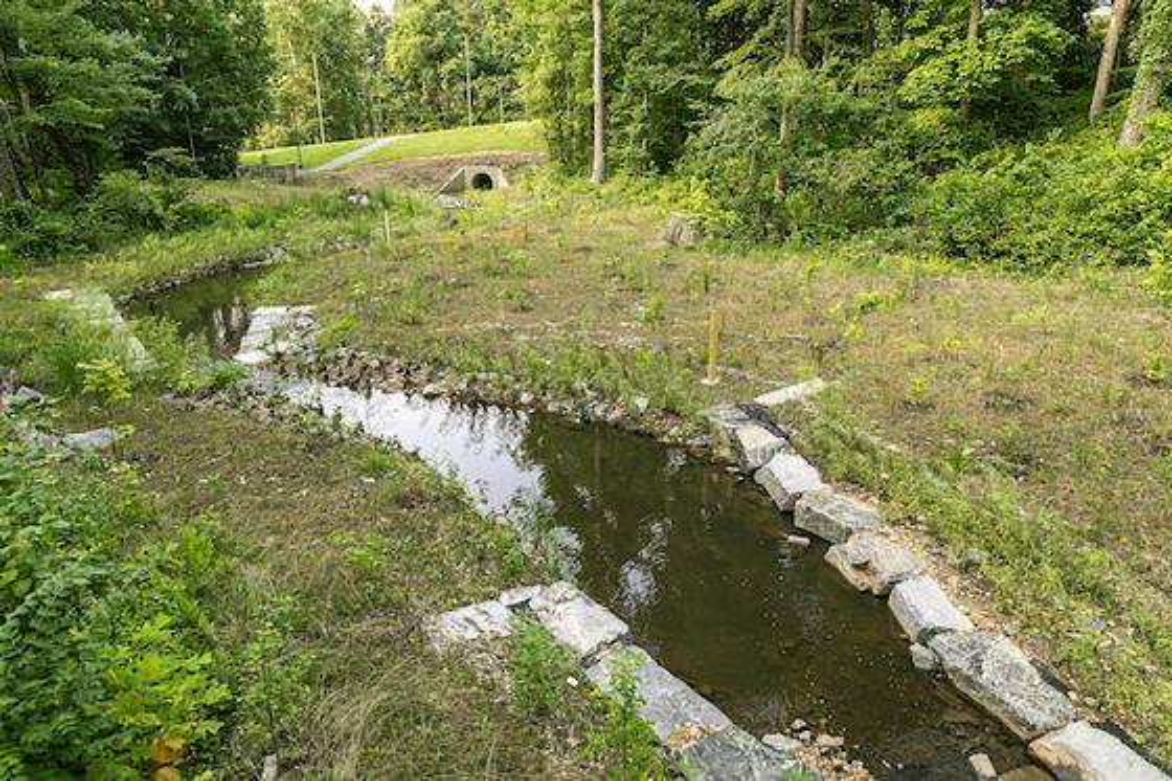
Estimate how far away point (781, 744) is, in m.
3.87
